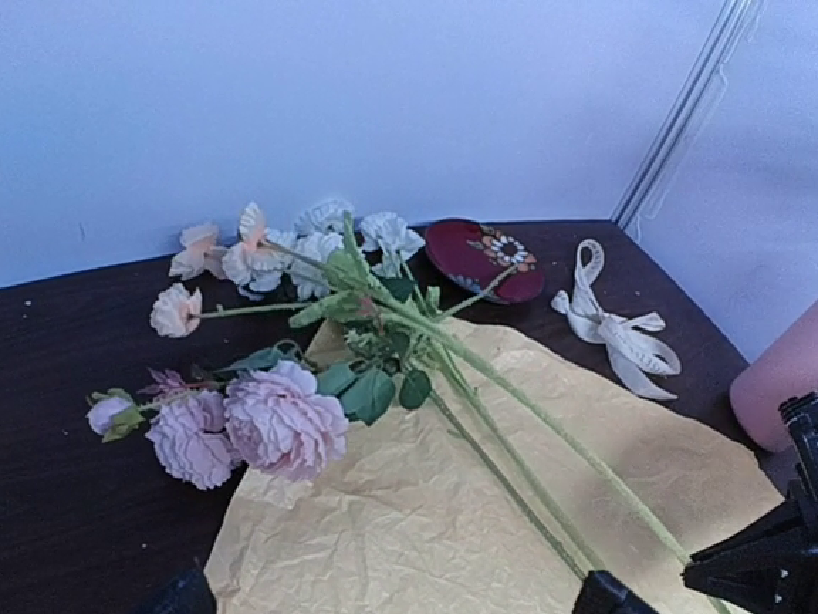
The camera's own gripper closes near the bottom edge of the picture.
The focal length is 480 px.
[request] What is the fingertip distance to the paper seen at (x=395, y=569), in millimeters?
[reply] Measured from the fingertips, the paper seen at (x=395, y=569) is 227 mm away.
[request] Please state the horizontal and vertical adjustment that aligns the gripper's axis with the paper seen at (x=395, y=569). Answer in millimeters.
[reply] To line the gripper up with the paper seen at (x=395, y=569) in its own frame, it should move 1 mm right and 168 mm down.
